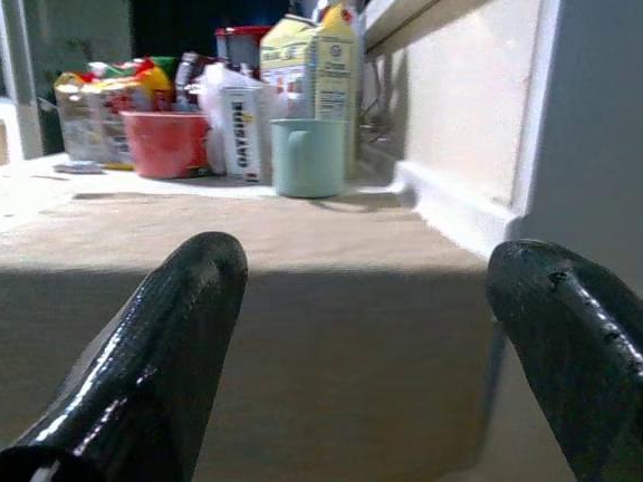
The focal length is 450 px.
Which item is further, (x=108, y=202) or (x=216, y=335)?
(x=108, y=202)

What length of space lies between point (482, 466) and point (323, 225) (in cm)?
20.7

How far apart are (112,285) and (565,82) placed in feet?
0.878

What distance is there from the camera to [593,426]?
0.218 feet

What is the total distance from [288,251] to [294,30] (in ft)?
1.307

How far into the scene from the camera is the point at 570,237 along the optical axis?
0.849ft

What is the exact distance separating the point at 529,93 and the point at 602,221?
85 millimetres

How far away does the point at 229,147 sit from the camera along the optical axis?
54.9 centimetres

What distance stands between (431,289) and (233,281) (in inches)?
7.56

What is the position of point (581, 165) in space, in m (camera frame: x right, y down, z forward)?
(0.143, -0.042, 0.244)

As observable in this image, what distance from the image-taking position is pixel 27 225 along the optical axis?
0.342 m

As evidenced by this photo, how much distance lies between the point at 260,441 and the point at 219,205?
8.34 inches

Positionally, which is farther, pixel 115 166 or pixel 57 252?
pixel 115 166

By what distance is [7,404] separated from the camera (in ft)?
0.910

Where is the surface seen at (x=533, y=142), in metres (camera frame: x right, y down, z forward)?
(0.117, -0.055, 0.247)

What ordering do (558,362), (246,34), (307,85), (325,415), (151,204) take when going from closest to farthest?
(558,362), (325,415), (151,204), (307,85), (246,34)

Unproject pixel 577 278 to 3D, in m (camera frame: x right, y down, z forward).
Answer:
(0.042, 0.006, 0.073)

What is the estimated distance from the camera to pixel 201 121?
558 millimetres

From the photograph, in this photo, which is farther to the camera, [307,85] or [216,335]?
[307,85]

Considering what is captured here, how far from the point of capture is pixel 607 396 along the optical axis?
63 millimetres

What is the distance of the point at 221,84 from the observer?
528 millimetres

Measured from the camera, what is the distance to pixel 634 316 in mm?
65

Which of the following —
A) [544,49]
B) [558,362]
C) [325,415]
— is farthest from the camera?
[325,415]
